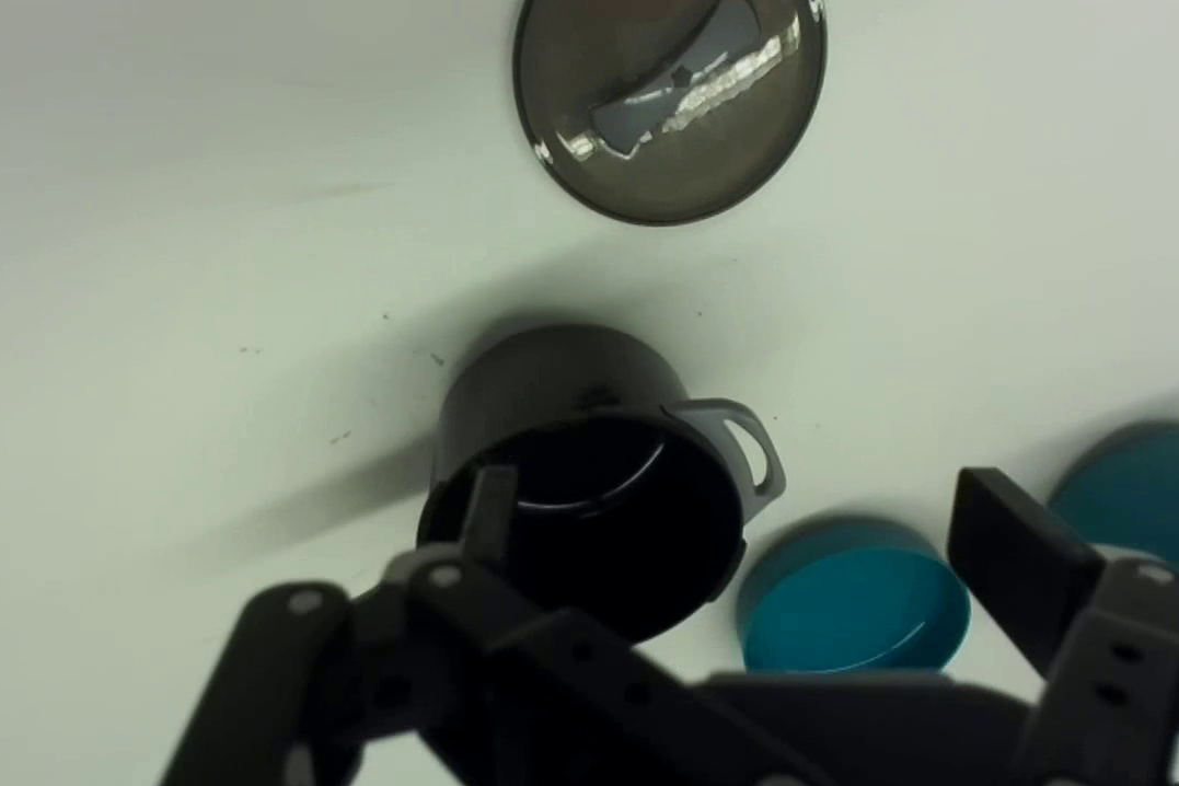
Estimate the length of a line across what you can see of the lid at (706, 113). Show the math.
Real size ≈ 11.1 cm
Edge pixels: (518, 113), (812, 113)
Apparent size = 812 - 518 = 294 px
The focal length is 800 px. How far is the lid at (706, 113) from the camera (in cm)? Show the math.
Distance = focal length · real size / apparent size = 800 · 11.1 / 294 = 30.2 cm
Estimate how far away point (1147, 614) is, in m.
0.105
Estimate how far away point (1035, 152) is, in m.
0.322
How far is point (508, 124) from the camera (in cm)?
29.8
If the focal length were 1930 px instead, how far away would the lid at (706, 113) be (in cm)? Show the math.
Distance = focal length · real size / apparent size = 1930 · 11.1 / 294 = 72.9 cm
